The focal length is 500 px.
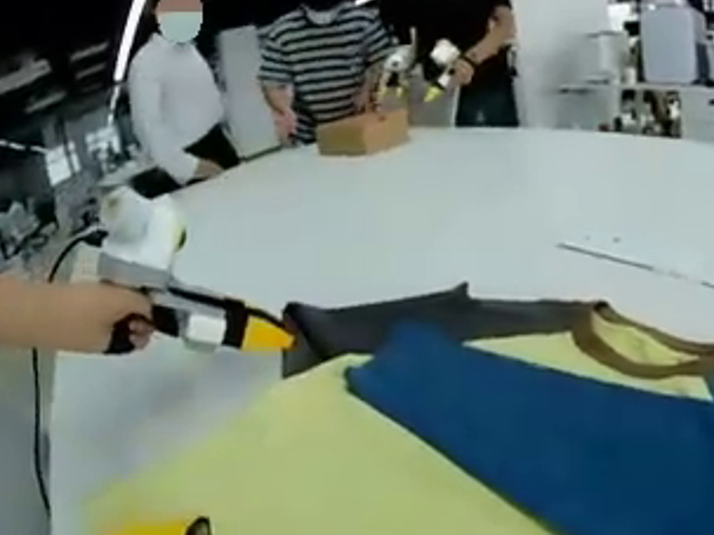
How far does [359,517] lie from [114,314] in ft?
0.844

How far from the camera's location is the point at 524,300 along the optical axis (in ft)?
1.399

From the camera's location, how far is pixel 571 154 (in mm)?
893

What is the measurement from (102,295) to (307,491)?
232 mm

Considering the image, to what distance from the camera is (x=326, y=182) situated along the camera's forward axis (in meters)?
1.120

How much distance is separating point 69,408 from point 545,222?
609 millimetres

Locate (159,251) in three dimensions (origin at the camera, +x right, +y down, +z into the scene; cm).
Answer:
(-16.4, -1.5, 38.8)

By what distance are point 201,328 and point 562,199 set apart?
0.514 m

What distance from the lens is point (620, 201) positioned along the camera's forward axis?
603mm

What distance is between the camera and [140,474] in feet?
1.073

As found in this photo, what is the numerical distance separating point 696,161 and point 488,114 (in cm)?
100.5

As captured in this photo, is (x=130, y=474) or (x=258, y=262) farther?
(x=258, y=262)

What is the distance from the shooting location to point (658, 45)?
191.2cm

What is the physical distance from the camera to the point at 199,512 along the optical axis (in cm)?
27.6

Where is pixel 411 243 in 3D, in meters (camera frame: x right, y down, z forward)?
(0.068, -0.029, 0.627)

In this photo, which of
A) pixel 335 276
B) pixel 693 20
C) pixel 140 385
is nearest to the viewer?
pixel 140 385

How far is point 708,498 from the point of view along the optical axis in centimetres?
18.4

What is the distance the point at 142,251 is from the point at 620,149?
0.854 metres

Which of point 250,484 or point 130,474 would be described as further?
point 130,474

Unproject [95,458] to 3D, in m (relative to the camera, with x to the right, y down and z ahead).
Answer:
(-0.245, 0.159, 0.381)

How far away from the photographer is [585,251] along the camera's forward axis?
0.489m

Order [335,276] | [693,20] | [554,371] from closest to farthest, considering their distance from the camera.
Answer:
1. [554,371]
2. [335,276]
3. [693,20]

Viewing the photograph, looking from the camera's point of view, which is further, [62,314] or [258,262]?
[258,262]
